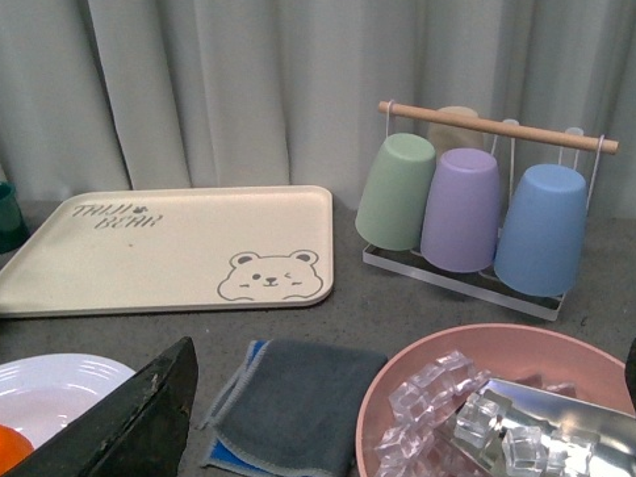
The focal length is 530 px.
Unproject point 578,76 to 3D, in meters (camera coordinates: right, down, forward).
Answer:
(0.323, -0.201, 0.621)

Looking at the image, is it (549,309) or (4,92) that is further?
(4,92)

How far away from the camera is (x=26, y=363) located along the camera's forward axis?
463mm

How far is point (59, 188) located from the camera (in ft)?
2.616

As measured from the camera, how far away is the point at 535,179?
1.462 feet

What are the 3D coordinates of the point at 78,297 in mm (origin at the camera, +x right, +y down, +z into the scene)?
(-260, 64, 589)

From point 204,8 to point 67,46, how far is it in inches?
7.26

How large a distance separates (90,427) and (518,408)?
31.3cm

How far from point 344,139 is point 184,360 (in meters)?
0.635

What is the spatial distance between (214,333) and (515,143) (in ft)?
1.243

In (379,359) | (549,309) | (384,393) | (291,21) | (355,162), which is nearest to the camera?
(384,393)

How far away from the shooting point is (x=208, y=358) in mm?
502

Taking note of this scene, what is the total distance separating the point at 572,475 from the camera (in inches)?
11.39

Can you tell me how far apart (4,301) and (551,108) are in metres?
0.692

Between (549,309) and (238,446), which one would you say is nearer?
(238,446)

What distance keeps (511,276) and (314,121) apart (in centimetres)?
35.1

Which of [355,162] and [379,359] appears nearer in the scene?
[379,359]

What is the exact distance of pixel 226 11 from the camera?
621mm

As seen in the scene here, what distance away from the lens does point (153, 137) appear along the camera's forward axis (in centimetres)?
72.0

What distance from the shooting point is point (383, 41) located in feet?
2.045

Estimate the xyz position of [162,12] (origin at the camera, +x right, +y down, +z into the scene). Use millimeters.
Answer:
(-191, -278, 654)

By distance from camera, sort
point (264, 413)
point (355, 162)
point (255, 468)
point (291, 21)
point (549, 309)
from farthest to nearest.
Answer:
point (355, 162)
point (291, 21)
point (549, 309)
point (264, 413)
point (255, 468)

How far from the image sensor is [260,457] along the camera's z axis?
1.278 ft
